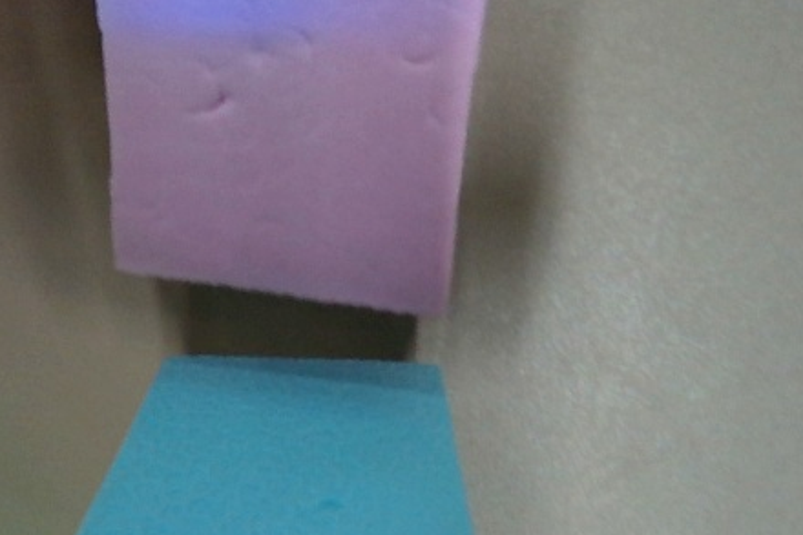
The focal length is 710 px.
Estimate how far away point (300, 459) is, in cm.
12.1
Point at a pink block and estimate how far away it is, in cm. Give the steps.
Pixel: (292, 13)
Opposite edges: (107, 64), (468, 101)
Apparent size = sqrt((468 - 107)^2 + (101 - 64)^2) = 363 px
True size: about 5.6 cm
Depth = focal length * true size / apparent size = 710 * 5.6 / 363 = 11.0 cm
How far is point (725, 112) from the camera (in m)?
0.150
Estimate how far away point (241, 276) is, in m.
0.121
